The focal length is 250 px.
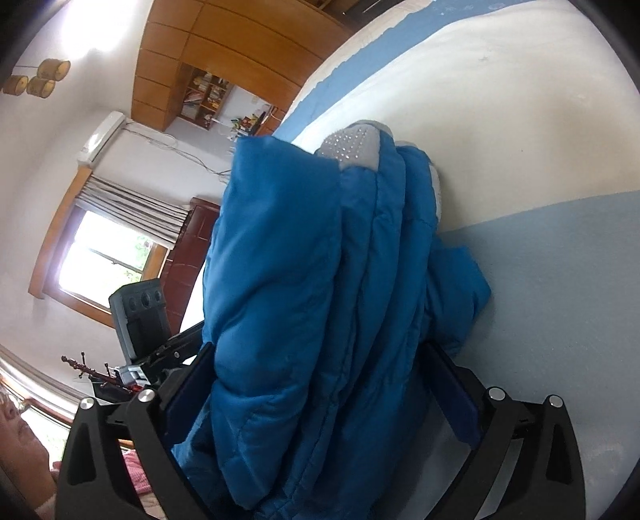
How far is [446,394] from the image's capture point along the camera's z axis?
2.96 inches

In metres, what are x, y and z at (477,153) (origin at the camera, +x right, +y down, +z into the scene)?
(0.092, -0.069, 0.109)

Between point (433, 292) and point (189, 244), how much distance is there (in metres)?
2.69

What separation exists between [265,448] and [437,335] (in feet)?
0.28

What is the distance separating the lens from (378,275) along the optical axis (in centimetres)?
8.7

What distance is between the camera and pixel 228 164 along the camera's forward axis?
279.4 cm

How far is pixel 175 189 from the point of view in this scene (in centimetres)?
239.3

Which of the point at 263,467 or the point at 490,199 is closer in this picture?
the point at 263,467

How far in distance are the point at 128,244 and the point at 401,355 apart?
115.45 inches

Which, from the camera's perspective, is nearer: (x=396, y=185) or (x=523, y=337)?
(x=523, y=337)

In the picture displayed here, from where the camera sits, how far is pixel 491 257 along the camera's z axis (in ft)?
0.30

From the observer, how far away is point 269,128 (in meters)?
2.27

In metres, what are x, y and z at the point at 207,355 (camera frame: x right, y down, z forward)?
(-0.046, 0.034, 0.090)

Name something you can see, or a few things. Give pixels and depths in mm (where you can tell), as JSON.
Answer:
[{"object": "wooden wardrobe", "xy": [224, 44]}, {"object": "window", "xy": [99, 256]}, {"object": "dark headboard", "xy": [188, 256], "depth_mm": 2330}, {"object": "jacket", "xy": [311, 280], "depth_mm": 81}, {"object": "bed cover", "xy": [540, 199]}]

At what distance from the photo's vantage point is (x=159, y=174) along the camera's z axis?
2.28m

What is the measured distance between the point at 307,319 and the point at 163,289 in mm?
2619

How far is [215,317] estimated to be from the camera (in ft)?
0.28

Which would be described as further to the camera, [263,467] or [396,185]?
[396,185]
